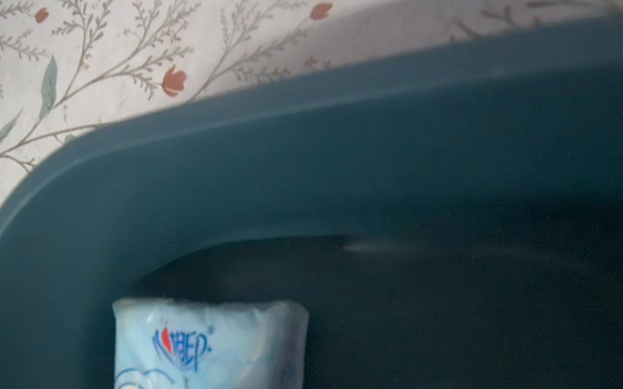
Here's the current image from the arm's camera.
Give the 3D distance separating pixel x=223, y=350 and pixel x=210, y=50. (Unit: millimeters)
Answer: 105 millimeters
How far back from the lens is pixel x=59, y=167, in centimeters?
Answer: 7.2 centimeters
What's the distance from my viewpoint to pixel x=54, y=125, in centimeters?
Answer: 17.0 centimeters
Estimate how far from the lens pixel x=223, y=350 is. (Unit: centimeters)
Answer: 9.0 centimeters
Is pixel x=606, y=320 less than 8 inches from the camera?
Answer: Yep
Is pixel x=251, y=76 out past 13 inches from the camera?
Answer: Nope
